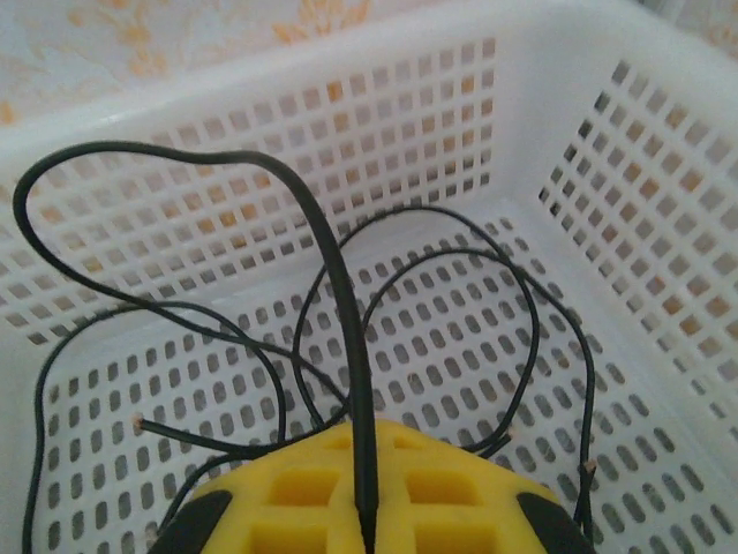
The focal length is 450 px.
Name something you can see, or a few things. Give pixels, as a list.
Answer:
- black cable (336,290)

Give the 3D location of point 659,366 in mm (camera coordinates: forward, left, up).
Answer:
(197, -126, -41)

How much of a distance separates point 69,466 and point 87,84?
0.522ft

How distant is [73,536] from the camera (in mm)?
180

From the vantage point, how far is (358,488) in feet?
0.206

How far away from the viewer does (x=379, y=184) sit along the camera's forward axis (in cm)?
23.7

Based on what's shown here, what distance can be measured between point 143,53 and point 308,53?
0.204ft

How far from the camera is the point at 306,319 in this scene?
225mm

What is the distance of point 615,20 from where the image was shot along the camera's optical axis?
18.2 centimetres

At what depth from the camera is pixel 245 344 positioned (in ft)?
0.706

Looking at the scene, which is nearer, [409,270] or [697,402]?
[697,402]

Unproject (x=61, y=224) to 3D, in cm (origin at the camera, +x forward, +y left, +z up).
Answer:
(18.6, 13.0, 2.0)

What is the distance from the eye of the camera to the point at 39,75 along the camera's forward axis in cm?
16.0

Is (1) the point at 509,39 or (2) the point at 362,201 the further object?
(2) the point at 362,201

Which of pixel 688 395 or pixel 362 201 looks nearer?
pixel 688 395

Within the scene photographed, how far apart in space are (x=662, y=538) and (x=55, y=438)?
0.840 feet

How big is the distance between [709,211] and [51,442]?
0.952ft

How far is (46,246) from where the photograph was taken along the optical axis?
7.48 inches
